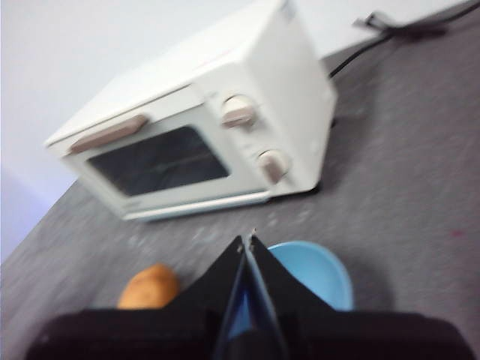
Give the lateral move that would center the gripper on the blue bowl at (307,260).
0.058 metres right.
How far must the fingertips go to be at the tan potato at (154,286)?
Around 0.290 metres.
Approach-axis distance from fingertips to the blue bowl at (307,260), please.
Around 0.151 metres.
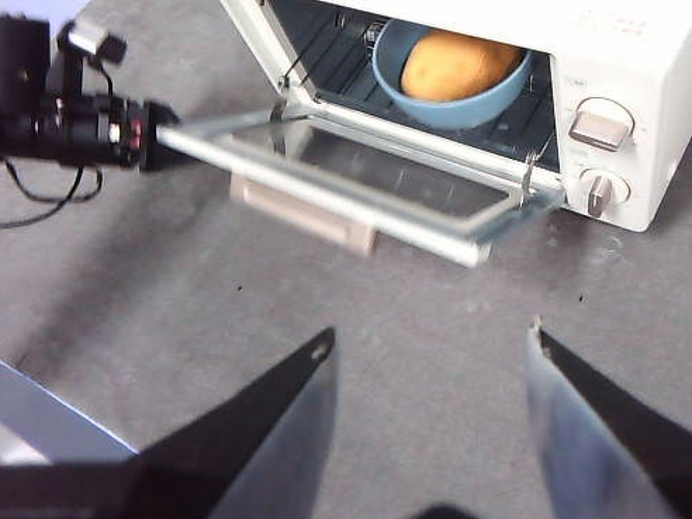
Give the lateral move that would center the gripper on the tan potato at (452,65).
0.014 metres right.
How far must the fingertips go to be at the blue bowl at (457,114)?
Around 0.339 metres.
Approach-axis distance from fingertips to the tan potato at (452,65), please.
Around 0.344 metres.
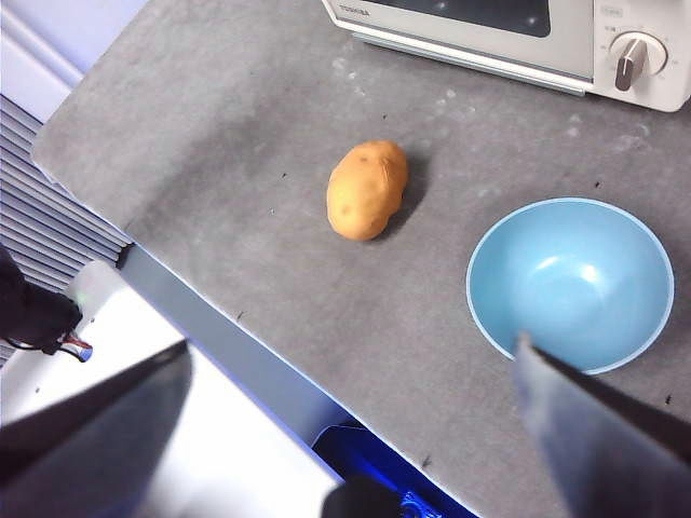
Give the lateral move that would center the gripper on the blue bowl at (572,272).
0.163 metres right.
How far must the fingertips go to be at the potato at (368,182)?
Around 0.289 metres.
Approach-axis distance from fingertips to the blue bowl at (572,272), please.
Around 0.219 metres.
